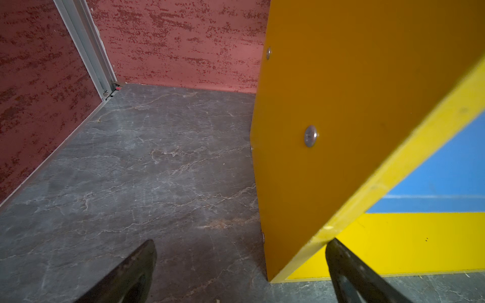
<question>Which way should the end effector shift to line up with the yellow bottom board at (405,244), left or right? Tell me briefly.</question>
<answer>The yellow bottom board? right.</answer>
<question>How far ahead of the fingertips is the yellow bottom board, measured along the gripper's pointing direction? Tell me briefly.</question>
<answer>About 0.067 m along the axis.</answer>
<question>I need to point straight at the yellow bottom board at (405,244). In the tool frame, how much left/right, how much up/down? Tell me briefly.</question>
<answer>The gripper should go 0.191 m right and 0.091 m down.</answer>
